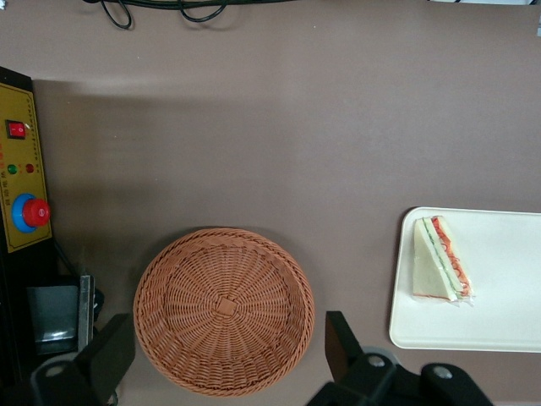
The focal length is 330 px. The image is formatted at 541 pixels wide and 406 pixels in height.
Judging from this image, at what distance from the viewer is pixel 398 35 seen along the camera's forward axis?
532 millimetres

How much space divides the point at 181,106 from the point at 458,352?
675 mm

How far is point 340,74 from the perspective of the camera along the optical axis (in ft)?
1.762

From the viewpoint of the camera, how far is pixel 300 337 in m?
0.546

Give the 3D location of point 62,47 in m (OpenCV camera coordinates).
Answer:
(-0.332, -0.252, 0.515)

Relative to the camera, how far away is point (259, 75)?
0.533 m

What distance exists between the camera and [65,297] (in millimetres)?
507

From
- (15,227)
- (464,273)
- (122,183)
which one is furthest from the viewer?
(122,183)

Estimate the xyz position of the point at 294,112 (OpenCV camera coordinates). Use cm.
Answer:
(3.6, -15.7, 54.3)

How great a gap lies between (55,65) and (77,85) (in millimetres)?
43

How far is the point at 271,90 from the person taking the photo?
537 mm

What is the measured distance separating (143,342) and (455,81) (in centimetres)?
67.4

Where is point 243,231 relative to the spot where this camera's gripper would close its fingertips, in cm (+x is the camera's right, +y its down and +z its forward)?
(-3.4, -1.5, 34.7)

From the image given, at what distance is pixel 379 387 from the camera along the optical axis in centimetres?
9.2

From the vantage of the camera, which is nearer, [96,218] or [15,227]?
[15,227]

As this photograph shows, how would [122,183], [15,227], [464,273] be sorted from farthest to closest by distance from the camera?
1. [122,183]
2. [464,273]
3. [15,227]

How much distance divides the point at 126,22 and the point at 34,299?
0.448 m

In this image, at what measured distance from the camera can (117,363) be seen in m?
0.129

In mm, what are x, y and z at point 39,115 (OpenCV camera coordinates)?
(-378, -149, 528)

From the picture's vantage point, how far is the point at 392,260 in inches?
23.16

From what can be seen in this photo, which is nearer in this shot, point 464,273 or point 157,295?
point 464,273

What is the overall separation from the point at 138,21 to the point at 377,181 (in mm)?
468

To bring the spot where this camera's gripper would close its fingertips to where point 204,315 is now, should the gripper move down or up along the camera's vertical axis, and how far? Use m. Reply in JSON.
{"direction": "down", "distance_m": 0.138}

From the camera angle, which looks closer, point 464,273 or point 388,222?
point 464,273

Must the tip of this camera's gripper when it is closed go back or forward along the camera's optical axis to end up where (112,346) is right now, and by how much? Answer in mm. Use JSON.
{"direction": "back", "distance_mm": 39}

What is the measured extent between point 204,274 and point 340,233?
246mm

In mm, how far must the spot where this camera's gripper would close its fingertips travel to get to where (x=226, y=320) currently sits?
444
